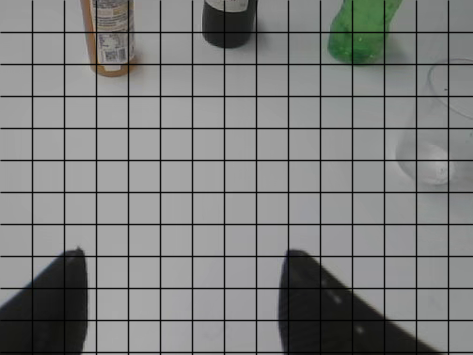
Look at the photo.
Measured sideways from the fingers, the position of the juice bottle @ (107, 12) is sixty-eight millimetres left.
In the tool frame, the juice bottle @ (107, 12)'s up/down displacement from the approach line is fifty-one millimetres up.
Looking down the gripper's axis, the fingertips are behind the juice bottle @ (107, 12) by three hundred sixty-four millimetres.
